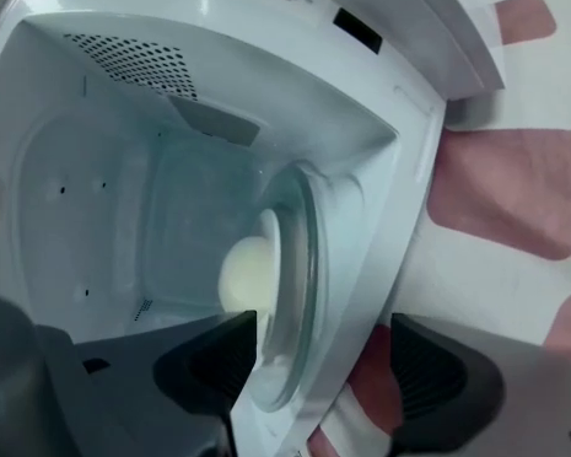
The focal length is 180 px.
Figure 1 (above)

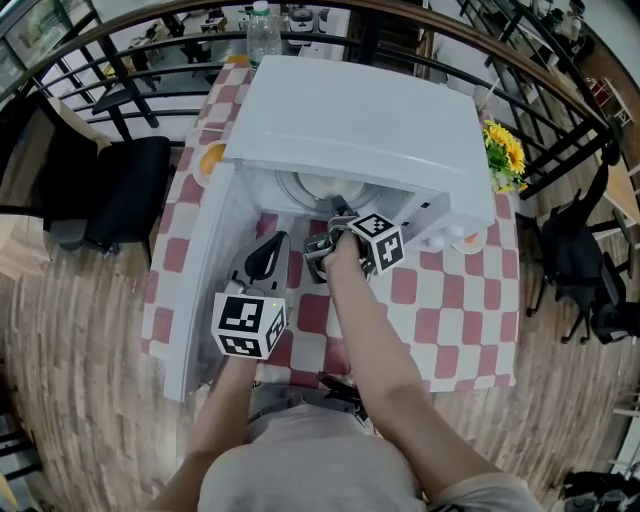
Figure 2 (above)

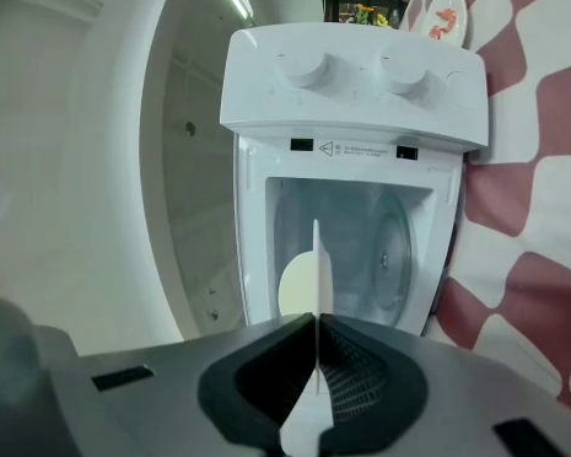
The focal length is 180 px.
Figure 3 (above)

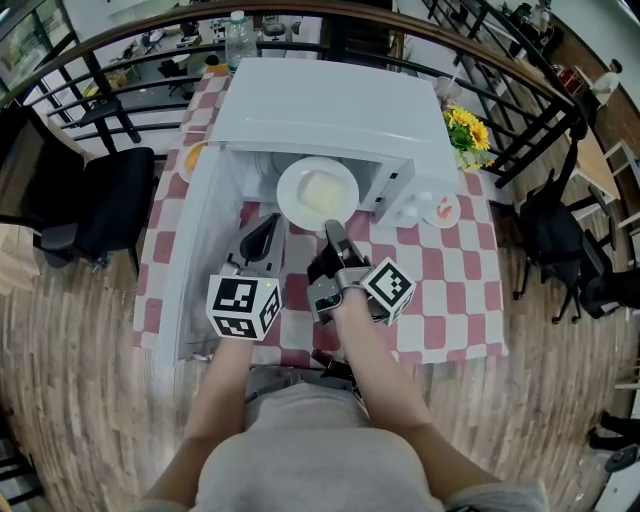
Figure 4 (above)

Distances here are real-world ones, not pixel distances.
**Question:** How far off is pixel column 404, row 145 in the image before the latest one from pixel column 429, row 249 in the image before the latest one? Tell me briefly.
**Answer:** roughly 11.5 cm

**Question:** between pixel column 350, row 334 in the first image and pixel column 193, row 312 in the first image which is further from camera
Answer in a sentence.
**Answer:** Pixel column 193, row 312 in the first image is further away.

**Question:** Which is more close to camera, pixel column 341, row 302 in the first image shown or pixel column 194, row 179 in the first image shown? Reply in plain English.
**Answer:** Looks like pixel column 341, row 302 in the first image shown.

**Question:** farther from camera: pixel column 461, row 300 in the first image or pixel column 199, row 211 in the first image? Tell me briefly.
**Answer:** Pixel column 199, row 211 in the first image, by depth.

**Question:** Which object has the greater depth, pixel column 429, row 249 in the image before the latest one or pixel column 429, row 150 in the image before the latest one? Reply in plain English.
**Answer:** Pixel column 429, row 249 in the image before the latest one, by depth.

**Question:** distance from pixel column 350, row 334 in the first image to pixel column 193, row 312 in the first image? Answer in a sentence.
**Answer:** The distance is about 30.9 cm.

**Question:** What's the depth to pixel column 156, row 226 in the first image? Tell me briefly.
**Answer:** About 27.3 cm from the camera.

